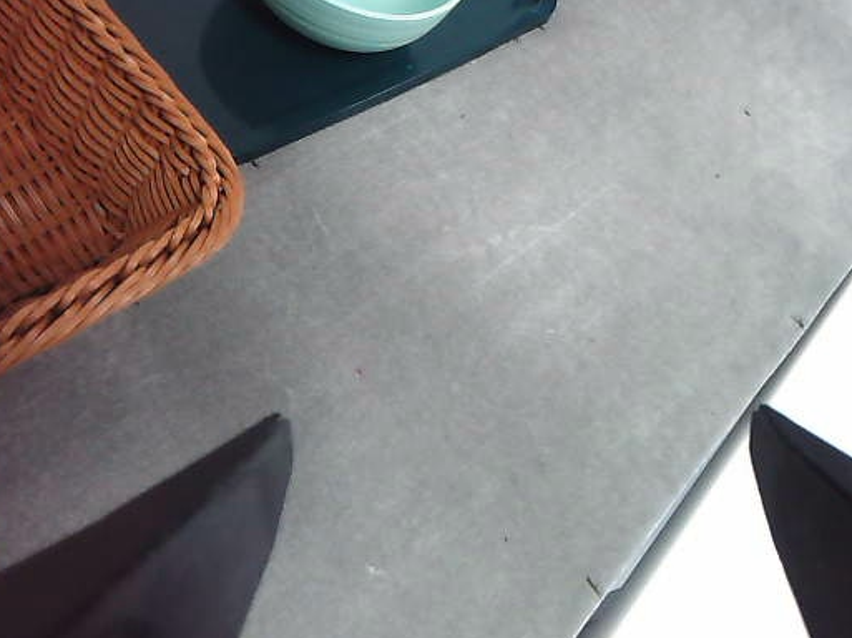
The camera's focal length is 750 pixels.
Measured sideways from the fingers, the position of the brown woven wicker basket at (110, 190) is 167 mm left.
In the pointing direction, the distance still to close between the jaws and the brown woven wicker basket is 188 mm.
